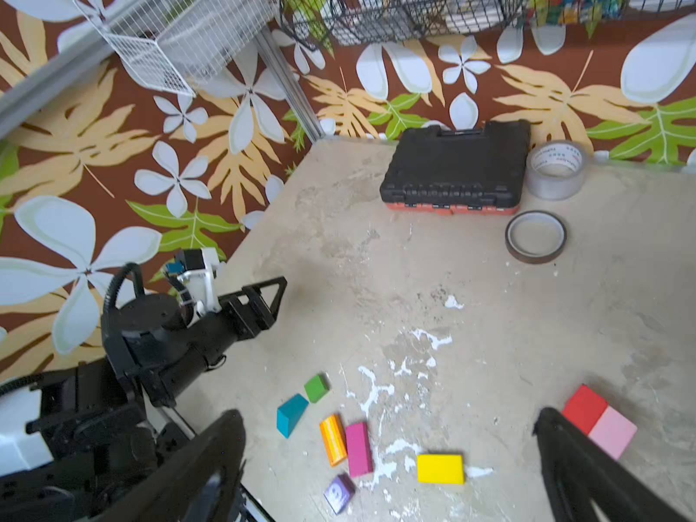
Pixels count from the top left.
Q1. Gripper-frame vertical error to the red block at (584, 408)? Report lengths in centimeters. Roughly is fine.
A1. 20 centimeters down

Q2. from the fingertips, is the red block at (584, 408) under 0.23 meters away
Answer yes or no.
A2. No

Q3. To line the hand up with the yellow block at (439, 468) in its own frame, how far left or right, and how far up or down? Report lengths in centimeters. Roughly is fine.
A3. 7 centimeters right, 30 centimeters down

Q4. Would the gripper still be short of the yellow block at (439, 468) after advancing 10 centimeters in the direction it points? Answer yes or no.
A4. Yes

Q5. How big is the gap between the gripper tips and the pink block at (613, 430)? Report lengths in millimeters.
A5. 348 millimeters

